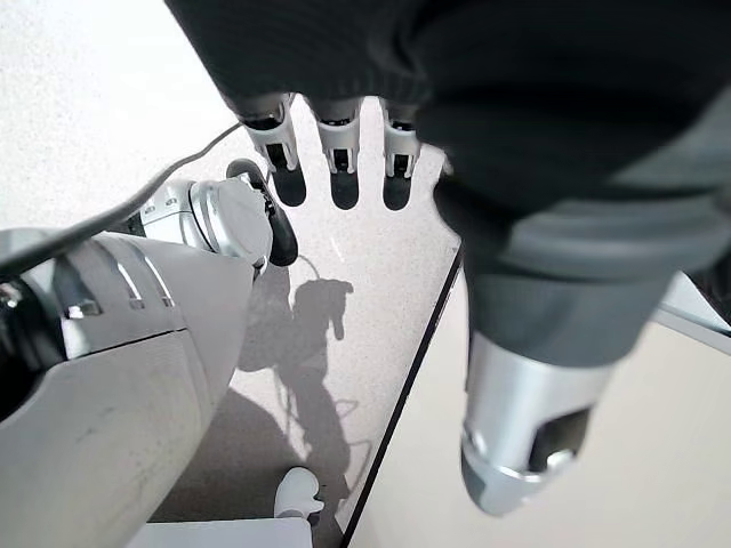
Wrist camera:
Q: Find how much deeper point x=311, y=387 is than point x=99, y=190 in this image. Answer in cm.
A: 20.0
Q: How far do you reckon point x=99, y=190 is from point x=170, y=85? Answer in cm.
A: 20.1
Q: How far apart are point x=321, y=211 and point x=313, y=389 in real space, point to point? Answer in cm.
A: 38.3
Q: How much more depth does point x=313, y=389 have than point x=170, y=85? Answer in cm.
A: 21.9
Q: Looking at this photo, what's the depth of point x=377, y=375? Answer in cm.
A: 79.7
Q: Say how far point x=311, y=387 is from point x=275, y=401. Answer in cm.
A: 8.0
